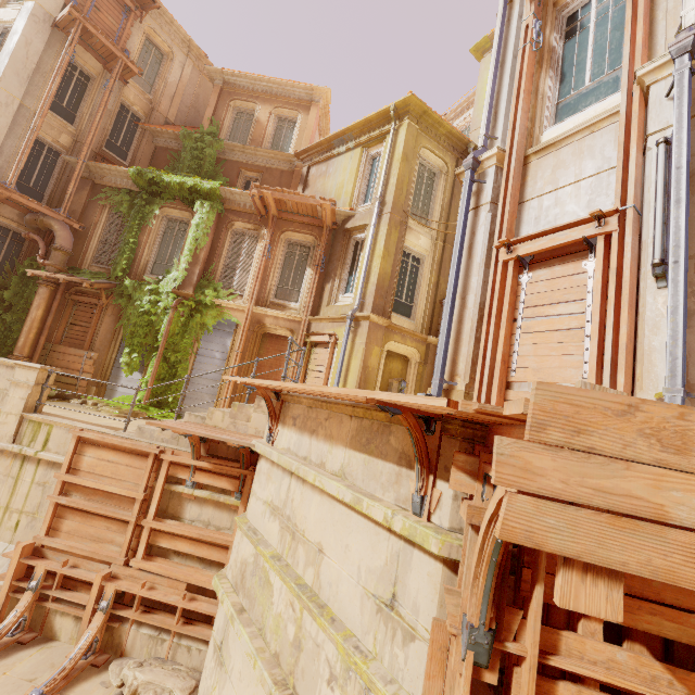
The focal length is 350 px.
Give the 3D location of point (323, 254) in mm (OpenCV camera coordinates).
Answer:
(-967, -3674, 13750)

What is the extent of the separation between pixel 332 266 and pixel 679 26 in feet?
34.5

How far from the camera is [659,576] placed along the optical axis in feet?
3.79

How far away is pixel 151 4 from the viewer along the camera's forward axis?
15.7m

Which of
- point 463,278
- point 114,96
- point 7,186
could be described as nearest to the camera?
point 463,278

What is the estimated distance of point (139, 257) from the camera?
13883 mm

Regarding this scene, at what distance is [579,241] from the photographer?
4723mm

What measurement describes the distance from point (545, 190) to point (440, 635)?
5.90 metres

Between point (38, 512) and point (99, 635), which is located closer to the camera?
point (99, 635)

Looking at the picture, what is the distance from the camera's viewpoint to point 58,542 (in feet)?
21.8

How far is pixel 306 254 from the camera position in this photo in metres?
14.5

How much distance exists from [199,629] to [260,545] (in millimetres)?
2852

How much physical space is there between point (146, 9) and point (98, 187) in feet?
30.2

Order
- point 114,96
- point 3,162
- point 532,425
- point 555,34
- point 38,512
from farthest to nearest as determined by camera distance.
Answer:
point 114,96 > point 3,162 > point 38,512 > point 555,34 > point 532,425

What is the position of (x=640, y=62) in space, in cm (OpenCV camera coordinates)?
(376, -367, 447)

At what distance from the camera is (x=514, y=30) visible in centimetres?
674

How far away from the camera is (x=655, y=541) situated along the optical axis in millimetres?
1179

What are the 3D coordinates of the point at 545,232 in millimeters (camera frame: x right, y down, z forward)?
(2767, -1599, 4852)

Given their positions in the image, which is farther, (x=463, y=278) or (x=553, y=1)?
(x=553, y=1)

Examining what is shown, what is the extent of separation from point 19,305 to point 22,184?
497 centimetres

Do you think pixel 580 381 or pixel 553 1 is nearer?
pixel 580 381

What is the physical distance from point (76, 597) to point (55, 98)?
1835 cm

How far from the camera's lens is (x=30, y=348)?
12.4 metres
